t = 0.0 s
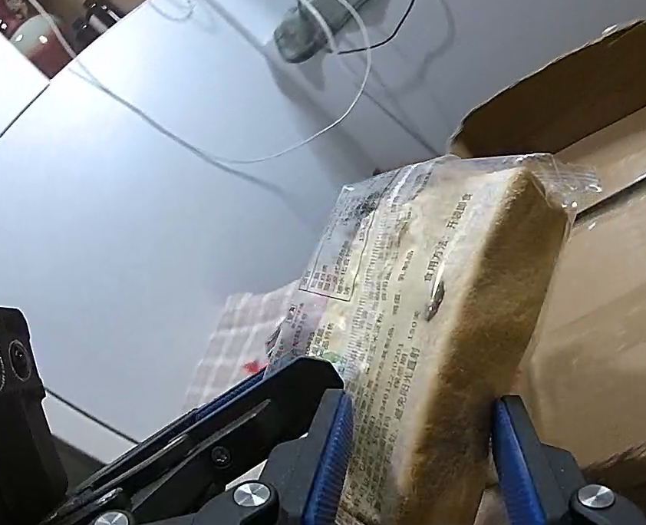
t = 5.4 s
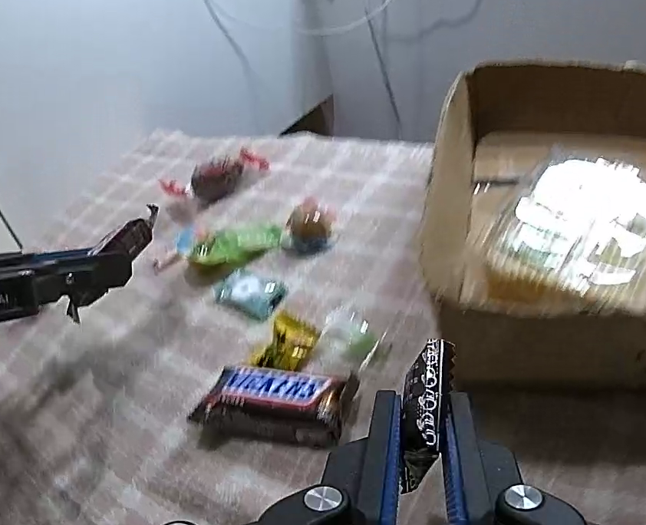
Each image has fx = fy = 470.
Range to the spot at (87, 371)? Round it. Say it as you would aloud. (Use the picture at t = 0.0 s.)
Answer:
Nineteen inches.
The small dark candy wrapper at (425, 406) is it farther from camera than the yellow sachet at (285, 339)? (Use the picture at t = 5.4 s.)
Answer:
No.
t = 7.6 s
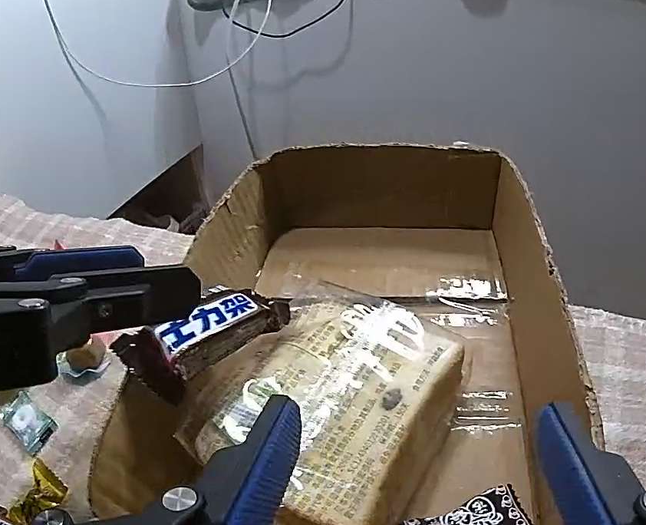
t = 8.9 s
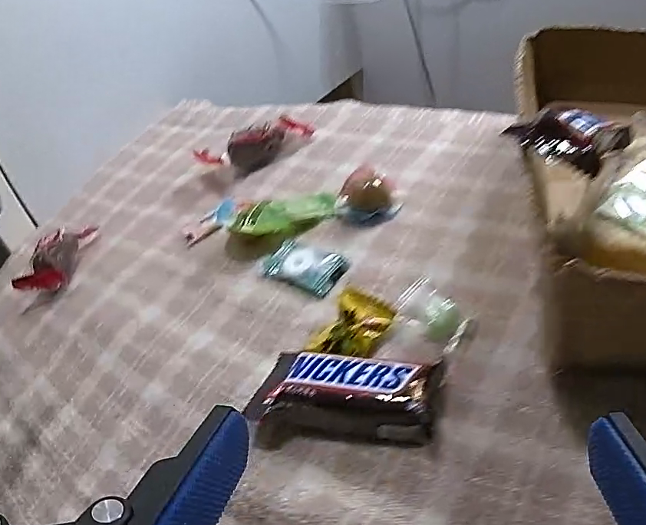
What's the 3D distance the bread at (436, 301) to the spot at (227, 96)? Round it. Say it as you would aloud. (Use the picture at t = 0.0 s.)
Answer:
Twenty-six inches.
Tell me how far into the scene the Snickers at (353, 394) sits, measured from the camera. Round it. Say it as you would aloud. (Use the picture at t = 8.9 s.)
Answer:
Six inches.
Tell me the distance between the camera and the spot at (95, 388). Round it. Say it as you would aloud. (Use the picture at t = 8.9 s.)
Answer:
Nine inches.
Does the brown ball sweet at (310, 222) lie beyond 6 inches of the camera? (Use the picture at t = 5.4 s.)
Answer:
Yes.
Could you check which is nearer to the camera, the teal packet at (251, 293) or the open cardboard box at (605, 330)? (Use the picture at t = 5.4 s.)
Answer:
The open cardboard box.
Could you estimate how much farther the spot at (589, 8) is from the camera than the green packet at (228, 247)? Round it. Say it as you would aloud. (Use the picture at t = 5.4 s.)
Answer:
Eight inches.
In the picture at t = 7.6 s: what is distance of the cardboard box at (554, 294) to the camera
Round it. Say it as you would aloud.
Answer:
Seven inches.
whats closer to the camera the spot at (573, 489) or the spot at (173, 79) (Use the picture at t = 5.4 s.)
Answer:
The spot at (573, 489).
